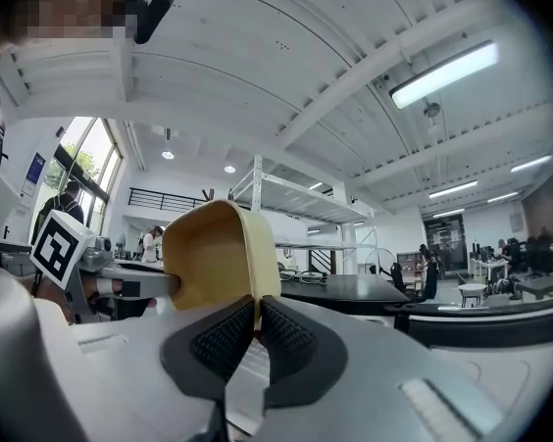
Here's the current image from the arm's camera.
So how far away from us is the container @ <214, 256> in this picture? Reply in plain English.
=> About 0.6 feet from the camera.
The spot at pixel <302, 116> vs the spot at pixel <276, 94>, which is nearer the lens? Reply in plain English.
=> I'd say the spot at pixel <276, 94>.
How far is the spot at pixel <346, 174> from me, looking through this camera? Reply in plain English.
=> Approximately 9.2 feet.
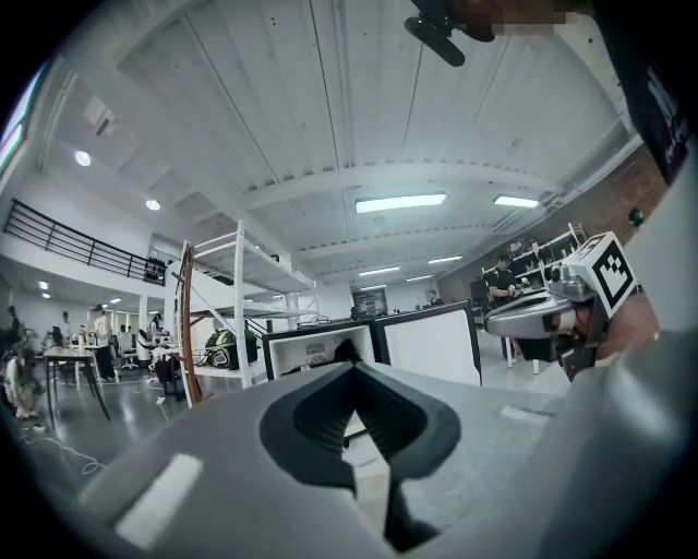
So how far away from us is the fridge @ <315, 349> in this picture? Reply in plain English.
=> About 2.4 feet from the camera.
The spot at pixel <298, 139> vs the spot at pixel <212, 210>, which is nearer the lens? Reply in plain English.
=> I'd say the spot at pixel <298, 139>.
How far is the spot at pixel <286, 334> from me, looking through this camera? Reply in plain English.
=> Approximately 1.7 feet.
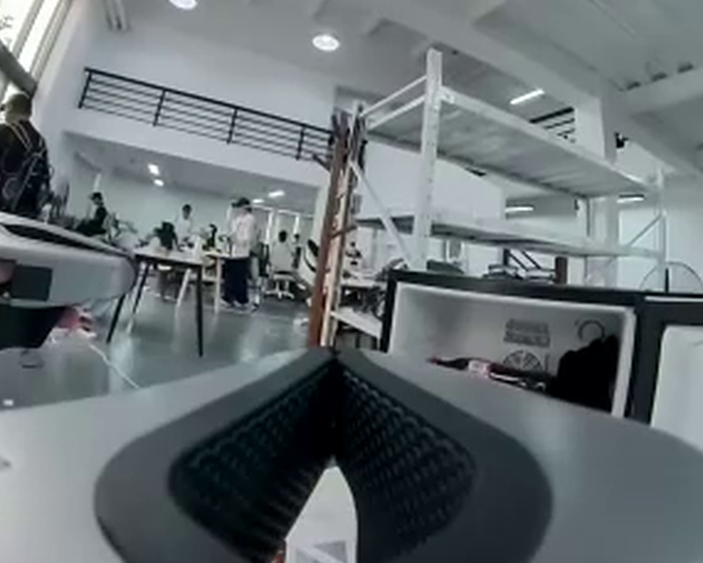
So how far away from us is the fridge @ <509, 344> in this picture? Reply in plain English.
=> About 2.4 feet from the camera.
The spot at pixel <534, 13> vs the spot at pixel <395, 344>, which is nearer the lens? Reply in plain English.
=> I'd say the spot at pixel <395, 344>.
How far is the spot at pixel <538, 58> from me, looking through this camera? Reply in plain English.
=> Approximately 6.8 feet.
